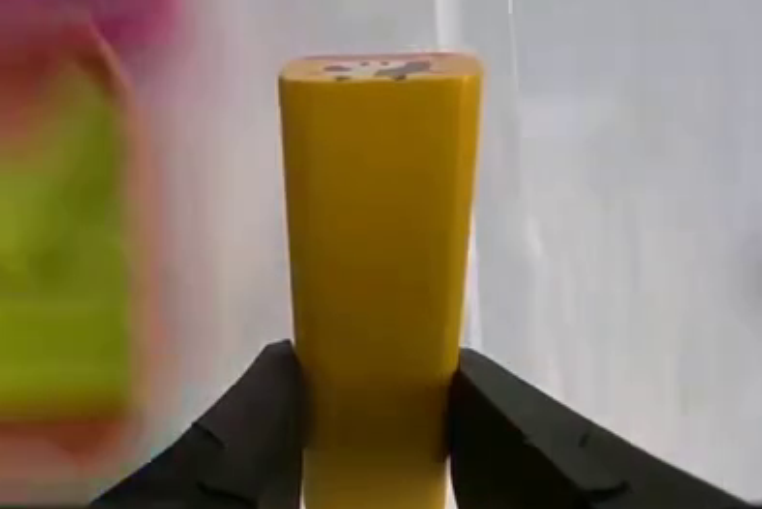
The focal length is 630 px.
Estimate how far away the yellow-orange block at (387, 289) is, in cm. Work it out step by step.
Real size ≈ 2.4 cm
Endpoints: (293, 289), (465, 289)
Size in pixels = 465 − 293 = 172 px
Depth = focal length × real size ÷ size in pixels = 630 × 2.4 ÷ 172 = 8.8 cm
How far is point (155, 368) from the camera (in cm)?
25.0
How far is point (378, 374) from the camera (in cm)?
9.1
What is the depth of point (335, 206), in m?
0.08
